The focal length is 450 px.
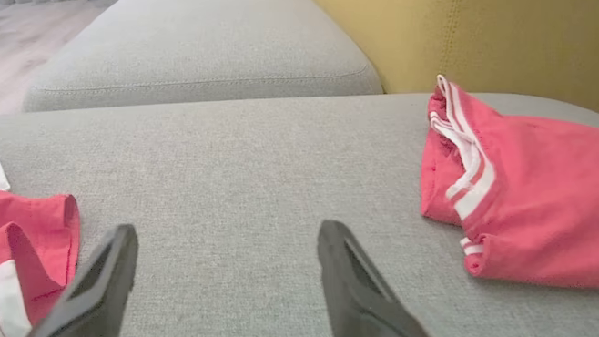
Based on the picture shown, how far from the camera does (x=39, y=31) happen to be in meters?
2.470

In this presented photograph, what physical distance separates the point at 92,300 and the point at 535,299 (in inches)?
8.69

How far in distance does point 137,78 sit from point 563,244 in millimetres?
574

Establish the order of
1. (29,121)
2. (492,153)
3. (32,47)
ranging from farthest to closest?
(32,47)
(29,121)
(492,153)

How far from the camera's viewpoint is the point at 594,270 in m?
0.233

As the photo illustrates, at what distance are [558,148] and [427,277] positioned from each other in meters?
0.151

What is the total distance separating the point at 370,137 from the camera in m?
0.376

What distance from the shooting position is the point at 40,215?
0.743ft

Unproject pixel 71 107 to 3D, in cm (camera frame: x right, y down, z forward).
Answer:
(-34.1, -9.3, 63.4)

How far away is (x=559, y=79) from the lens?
0.646 m

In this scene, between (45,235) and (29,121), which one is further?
(29,121)

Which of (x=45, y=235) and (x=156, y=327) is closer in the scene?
(x=156, y=327)

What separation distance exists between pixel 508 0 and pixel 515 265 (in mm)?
461

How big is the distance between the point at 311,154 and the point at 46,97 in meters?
0.488

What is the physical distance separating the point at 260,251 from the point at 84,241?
4.00 inches

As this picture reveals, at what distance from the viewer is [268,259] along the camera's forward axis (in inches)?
9.37

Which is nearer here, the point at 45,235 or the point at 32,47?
the point at 45,235

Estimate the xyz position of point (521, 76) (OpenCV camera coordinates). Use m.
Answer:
(0.280, -0.116, 0.639)

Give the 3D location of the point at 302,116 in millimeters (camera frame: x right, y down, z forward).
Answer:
(1, -46, 413)

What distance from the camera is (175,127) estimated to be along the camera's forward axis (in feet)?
1.245

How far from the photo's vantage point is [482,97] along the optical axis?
520 mm

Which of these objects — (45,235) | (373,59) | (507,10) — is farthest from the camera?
(373,59)

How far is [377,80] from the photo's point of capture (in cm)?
72.7
